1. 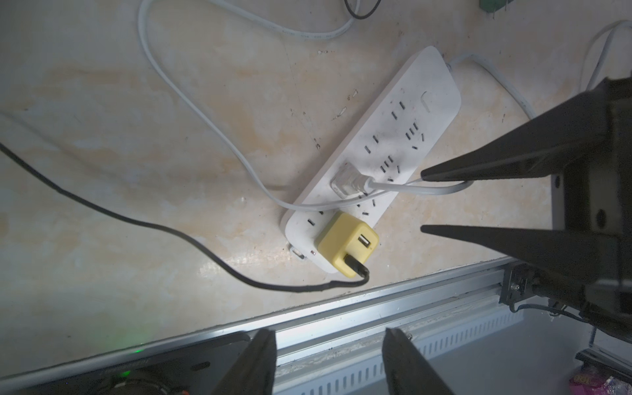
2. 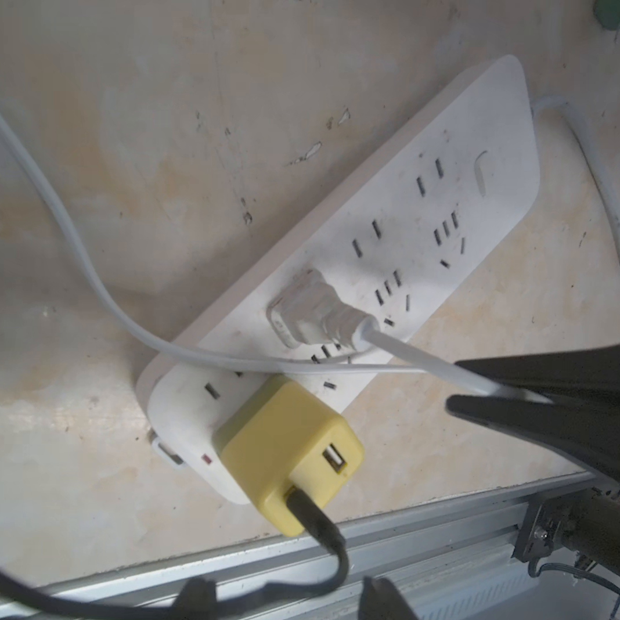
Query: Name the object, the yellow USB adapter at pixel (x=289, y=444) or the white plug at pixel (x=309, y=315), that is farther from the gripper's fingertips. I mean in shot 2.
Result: the white plug
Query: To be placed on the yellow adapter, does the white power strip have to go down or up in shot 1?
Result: down
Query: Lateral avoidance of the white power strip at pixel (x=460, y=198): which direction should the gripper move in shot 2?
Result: left
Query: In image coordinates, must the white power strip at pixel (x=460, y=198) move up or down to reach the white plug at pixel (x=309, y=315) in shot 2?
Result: down
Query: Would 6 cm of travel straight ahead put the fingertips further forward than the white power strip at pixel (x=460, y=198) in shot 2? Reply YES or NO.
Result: NO
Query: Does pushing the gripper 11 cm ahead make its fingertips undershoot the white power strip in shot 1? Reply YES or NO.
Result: YES
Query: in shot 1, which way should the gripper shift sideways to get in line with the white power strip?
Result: right
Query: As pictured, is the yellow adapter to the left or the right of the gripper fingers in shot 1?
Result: right
